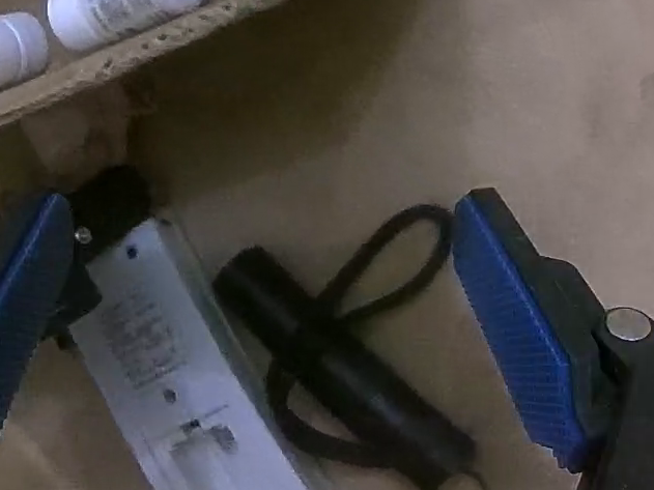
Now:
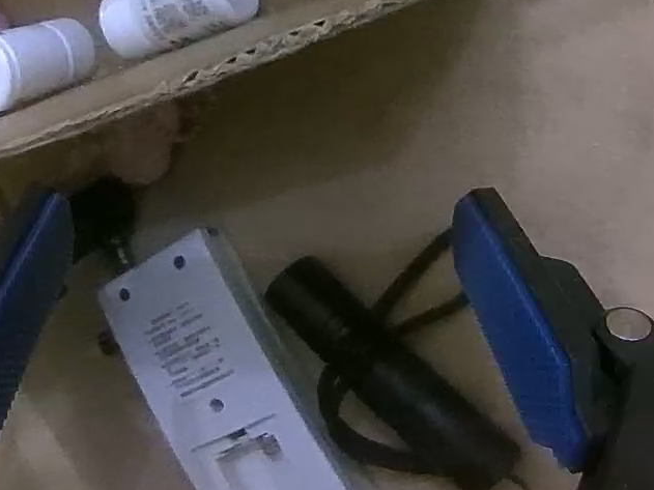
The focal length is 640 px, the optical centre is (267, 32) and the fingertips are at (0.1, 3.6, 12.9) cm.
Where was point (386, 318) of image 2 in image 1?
[334, 309]
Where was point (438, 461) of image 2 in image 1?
[390, 455]
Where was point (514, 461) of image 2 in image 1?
[469, 455]
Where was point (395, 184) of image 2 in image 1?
[341, 175]
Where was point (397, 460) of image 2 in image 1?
[348, 453]
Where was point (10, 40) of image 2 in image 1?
out of view
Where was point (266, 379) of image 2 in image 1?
[218, 370]
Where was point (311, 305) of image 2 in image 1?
[258, 295]
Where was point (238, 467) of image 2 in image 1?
[193, 460]
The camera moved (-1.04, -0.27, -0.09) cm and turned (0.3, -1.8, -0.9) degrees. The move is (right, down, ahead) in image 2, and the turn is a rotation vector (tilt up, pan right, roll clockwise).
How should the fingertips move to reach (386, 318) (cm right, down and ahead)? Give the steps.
In image 1: (334, 309)
Lens distortion: too large to triangulate
Depth ≈ 16.4 cm
Right of the camera ≈ 3.3 cm
Down from the camera ≈ 8.0 cm
From the fingertips = (right, down, depth) - fingertips = (3.3, 8.0, 16.4) - (0.1, 3.6, 12.9) = (3.2, 4.4, 3.5) cm
Between the fingers? no
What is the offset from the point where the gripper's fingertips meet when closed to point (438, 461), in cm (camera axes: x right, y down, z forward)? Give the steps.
In image 1: (390, 455)
Lens distortion: too large to triangulate
Depth ≈ 13.9 cm
Right of the camera ≈ 4.6 cm
Down from the camera ≈ 11.5 cm
From the fingertips = (right, down, depth) - fingertips = (4.6, 11.5, 13.9) - (0.1, 3.6, 12.9) = (4.5, 7.9, 1.0) cm
Between the fingers? no
